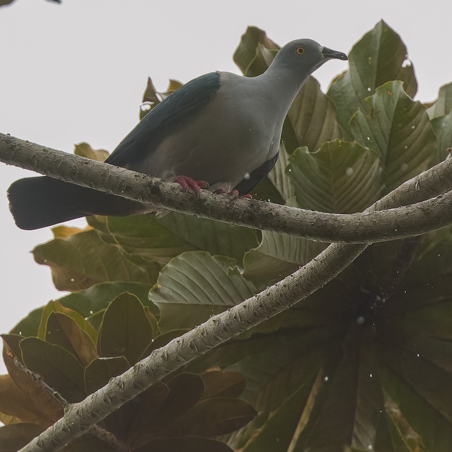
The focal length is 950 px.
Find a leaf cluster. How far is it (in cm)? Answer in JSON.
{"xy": [92, 367], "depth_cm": 91.1}
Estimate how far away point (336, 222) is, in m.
0.801
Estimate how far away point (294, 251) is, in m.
0.958
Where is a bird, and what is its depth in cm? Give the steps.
Location: (188, 142)
Edge pixels: (18, 226), (345, 58)
Span in the image = √((345 - 18)² + (226 - 58)²) = 368 px
Physical span ≈ 42.9 cm
Distance = focal length × physical span / span in the image = 950 × 42.9 / 368 = 110.7 cm
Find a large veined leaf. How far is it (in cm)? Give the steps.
Location: (179, 236)
Edge pixels: (108, 231), (257, 240)
Span in the image = √((257 - 108)² + (240 - 231)²) = 149 px
Physical span ≈ 16.6 cm
Distance = focal length × physical span / span in the image = 950 × 16.6 / 149 = 105.8 cm
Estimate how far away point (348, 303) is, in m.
0.997
